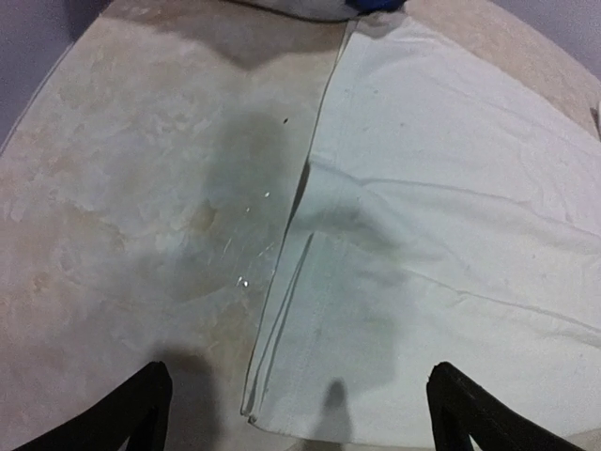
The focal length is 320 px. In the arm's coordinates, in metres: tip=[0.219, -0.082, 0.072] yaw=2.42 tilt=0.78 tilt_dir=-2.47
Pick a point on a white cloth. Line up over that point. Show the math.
White cloth: at (443, 241)
Where the gripper would land: (274, 361)
Gap right in the image ≈ 0.112 m
Gap up in the image ≈ 0.072 m
Image right, in the arm's axes = (cos(yaw), sin(yaw)) = (cos(2.42), sin(2.42)) = (-0.751, 0.661)
Image up, in the arm's axes = (-sin(yaw), cos(yaw)) = (-0.661, -0.751)
Move = gap right × image right + gap up × image up = 0.112 × (-0.751, 0.661) + 0.072 × (-0.661, -0.751) = (-0.132, 0.020) m
New position = tip + move = (0.219, -0.082) + (-0.132, 0.020) = (0.087, -0.062) m
Distance to move = √((-0.132)² + 0.020²) = 0.134 m
Already lined up (within 0.02 m)? 0.134 ≥ 0.02, so no
